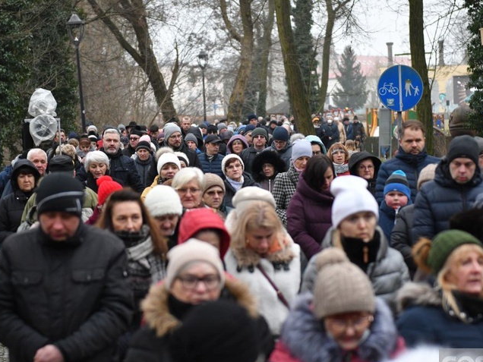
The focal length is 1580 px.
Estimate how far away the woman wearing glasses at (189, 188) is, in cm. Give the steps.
Opposite edges: (188, 167), (188, 209)
Physical size: about 37.7 cm
Size in pixels = 209 - 167 = 42 px
Distance from the camera = focal length * physical size / size in pixels = 1580 * 37.7 / 42 = 1418.2 cm
